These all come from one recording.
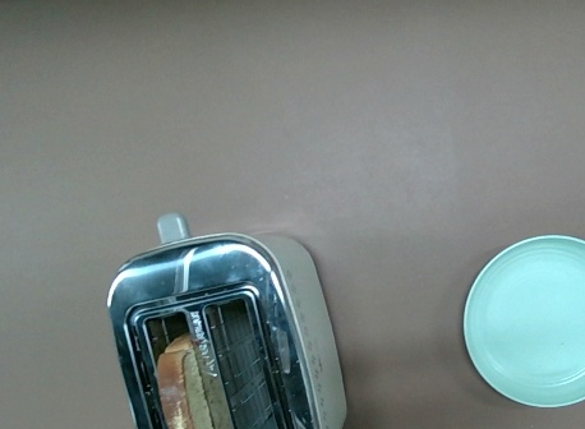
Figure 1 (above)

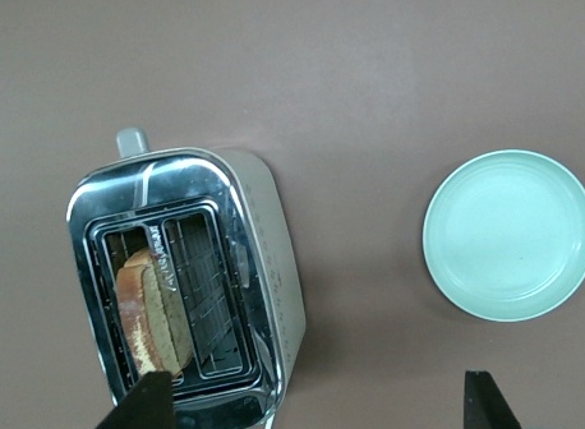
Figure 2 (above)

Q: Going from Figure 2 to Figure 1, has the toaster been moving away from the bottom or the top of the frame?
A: The top.
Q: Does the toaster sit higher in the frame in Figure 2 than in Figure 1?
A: Yes.
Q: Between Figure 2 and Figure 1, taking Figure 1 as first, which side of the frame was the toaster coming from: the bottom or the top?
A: The bottom.
